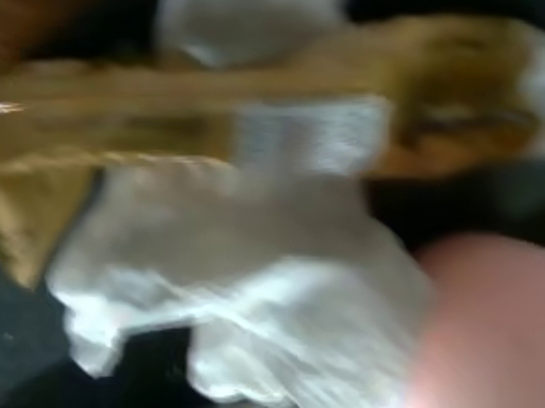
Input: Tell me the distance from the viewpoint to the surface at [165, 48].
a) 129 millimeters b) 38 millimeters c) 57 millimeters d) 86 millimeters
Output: a)
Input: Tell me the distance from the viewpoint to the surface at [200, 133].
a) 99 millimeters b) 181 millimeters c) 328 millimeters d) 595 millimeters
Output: a)
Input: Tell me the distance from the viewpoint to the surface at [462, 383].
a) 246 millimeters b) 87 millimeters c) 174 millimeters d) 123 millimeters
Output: d)
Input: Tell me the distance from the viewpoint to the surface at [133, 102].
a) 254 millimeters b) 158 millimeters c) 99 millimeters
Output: c)
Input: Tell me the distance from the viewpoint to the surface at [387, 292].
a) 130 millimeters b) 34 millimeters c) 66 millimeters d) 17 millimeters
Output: a)
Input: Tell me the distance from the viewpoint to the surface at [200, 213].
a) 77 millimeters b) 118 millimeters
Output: b)
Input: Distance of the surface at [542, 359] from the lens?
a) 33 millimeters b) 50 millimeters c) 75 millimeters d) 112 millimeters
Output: d)
